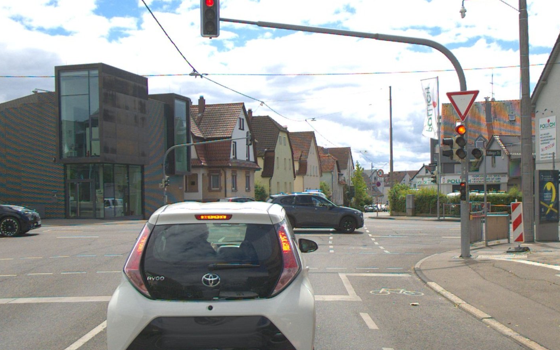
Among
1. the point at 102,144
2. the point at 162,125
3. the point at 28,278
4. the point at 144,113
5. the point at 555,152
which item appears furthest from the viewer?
the point at 162,125

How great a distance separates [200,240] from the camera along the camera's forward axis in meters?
5.68

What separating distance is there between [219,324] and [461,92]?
12633 mm

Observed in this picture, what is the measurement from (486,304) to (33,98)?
43123mm

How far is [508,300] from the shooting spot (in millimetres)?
9140

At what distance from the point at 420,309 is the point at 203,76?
23713 millimetres

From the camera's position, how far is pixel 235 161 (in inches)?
2513

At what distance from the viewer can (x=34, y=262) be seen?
16.2m

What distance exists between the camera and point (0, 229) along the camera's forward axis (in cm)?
2499

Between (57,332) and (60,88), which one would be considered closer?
(57,332)

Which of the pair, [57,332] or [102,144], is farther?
[102,144]

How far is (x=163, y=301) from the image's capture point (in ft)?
15.4

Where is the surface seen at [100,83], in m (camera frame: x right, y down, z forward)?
(-11.64, -5.70, 42.38)

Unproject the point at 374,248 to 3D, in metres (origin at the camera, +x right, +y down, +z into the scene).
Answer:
(2.99, 2.21, 20.08)

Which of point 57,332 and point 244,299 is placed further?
point 57,332

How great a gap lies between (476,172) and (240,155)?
23828 millimetres

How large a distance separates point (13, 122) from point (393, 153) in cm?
3121

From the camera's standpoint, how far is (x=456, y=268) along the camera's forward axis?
13.3 metres

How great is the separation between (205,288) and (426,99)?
166 ft

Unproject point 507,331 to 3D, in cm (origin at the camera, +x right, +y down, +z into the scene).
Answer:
(269, 176, 743)

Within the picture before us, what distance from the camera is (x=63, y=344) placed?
689 centimetres

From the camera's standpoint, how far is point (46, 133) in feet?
145

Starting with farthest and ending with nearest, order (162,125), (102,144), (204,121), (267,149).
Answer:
(267,149) > (204,121) > (162,125) > (102,144)
